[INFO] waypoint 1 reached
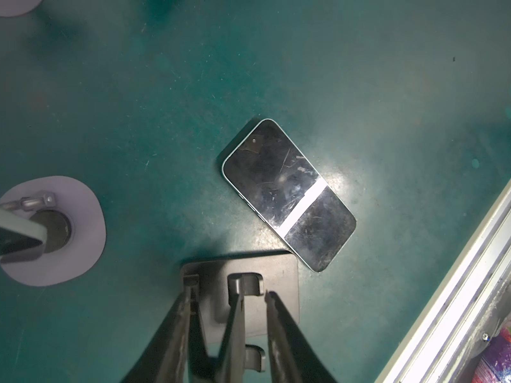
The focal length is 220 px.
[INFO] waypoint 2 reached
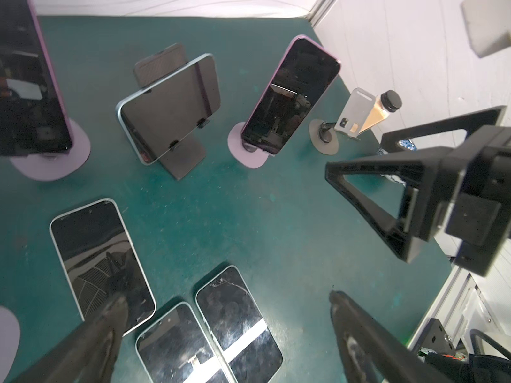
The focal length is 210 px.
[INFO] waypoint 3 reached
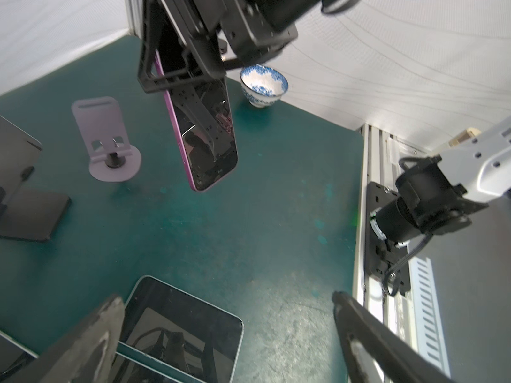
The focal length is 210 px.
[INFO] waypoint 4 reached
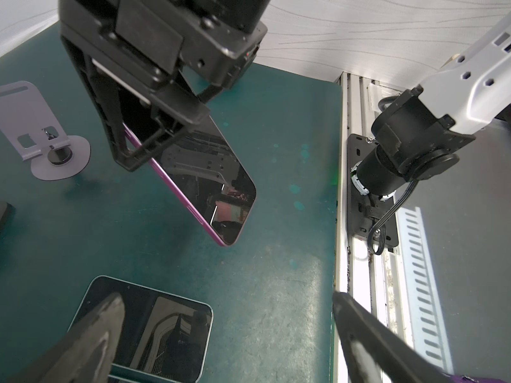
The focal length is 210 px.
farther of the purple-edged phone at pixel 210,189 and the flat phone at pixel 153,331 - The flat phone.
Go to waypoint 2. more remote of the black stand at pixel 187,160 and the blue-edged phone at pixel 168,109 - The black stand.
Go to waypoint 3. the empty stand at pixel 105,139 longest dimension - 5.0 inches.
